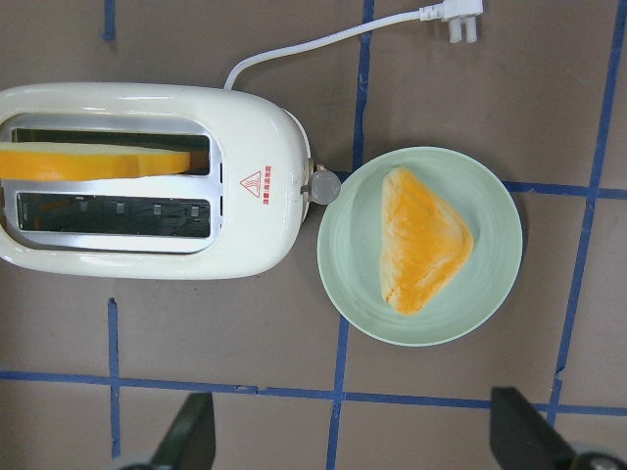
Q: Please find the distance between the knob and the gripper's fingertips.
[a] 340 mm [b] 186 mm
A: [b]
